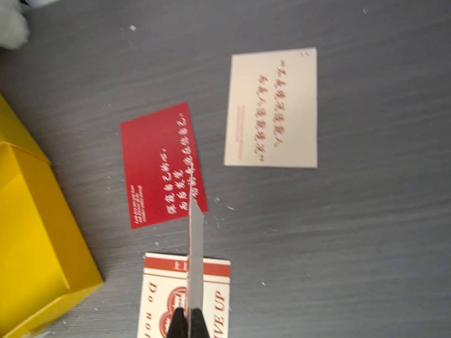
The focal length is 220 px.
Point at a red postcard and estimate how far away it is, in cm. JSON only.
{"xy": [159, 143], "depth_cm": 29.1}
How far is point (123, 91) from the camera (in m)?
0.323
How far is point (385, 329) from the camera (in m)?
0.197
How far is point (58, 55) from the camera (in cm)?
37.0
